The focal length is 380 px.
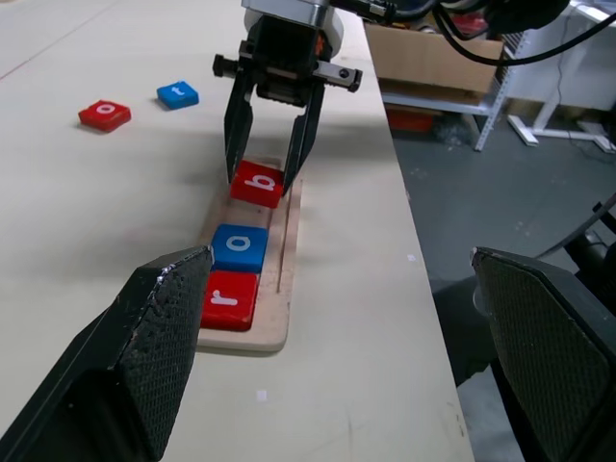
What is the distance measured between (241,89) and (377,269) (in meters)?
0.14

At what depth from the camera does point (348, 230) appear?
27.1 cm

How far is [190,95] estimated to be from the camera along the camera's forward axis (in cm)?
36.9

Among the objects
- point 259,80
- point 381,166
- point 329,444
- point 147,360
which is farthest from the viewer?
point 381,166

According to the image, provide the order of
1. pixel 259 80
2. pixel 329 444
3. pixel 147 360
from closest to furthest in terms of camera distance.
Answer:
pixel 147 360 < pixel 329 444 < pixel 259 80

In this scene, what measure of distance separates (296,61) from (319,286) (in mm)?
133

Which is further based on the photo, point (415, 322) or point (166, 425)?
point (415, 322)

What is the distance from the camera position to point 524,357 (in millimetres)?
78

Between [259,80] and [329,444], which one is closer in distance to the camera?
[329,444]

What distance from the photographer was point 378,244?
10.44 inches

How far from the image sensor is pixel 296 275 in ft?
0.77

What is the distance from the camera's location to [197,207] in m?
0.27

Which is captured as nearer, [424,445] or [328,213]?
[424,445]

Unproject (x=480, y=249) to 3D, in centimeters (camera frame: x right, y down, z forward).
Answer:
(4.7, 0.5, 10.3)

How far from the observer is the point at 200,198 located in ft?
0.92

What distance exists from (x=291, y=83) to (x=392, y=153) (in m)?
0.15

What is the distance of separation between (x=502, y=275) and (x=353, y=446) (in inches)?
4.98

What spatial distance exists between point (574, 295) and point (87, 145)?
0.36m

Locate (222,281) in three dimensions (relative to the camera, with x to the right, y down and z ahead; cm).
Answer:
(-4.9, 2.8, 21.6)

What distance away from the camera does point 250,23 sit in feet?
0.73

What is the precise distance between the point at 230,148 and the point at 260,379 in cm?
13.6

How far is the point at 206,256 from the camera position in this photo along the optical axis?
0.10 m

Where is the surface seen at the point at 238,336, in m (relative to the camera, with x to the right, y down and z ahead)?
(-0.037, 0.054, 0.198)
